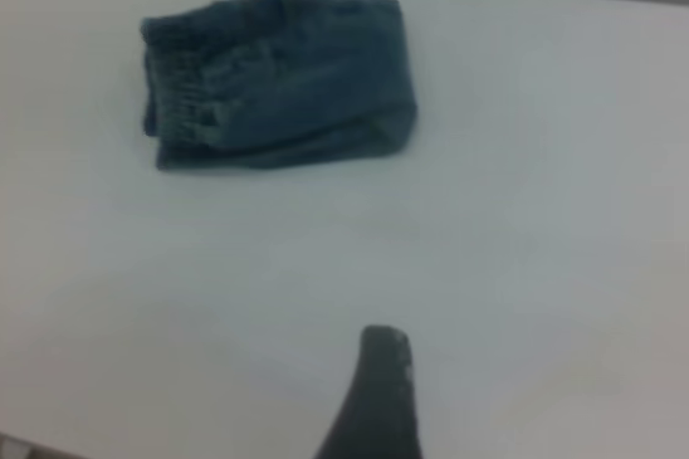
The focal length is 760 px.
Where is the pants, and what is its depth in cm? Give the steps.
Location: (281, 77)
Endpoints: (147, 94), (408, 64)
Apparent span = sqrt((408 - 147)**2 + (94 - 64)**2) = 263 px
Actual span ~ 25.9 cm
Depth = focal length * actual span / apparent span = 760 * 25.9 / 263 = 74.8 cm
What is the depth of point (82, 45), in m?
0.854
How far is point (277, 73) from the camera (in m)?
0.730
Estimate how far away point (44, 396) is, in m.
0.607
